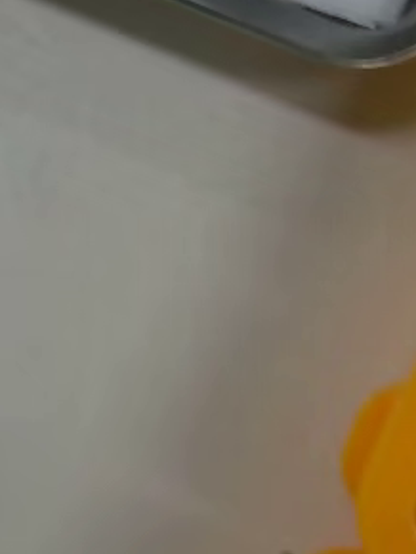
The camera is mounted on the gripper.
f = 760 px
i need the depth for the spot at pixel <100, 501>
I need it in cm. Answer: 24.6 centimeters
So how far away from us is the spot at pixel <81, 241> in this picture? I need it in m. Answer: 0.253 meters
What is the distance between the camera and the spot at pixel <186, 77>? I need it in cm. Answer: 25.7 centimeters
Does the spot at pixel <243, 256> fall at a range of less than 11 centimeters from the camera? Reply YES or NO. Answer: NO
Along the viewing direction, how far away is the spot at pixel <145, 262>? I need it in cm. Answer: 25.2 centimeters
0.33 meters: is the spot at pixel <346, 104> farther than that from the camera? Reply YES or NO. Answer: NO
